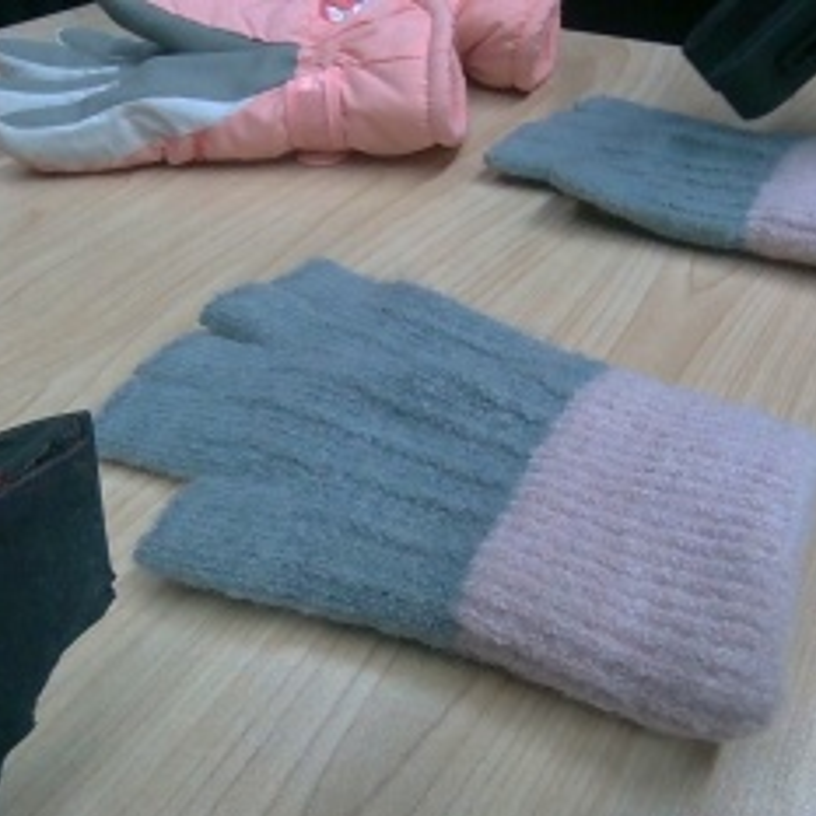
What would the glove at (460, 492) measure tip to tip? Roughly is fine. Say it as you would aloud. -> One hundred fifty-five millimetres.
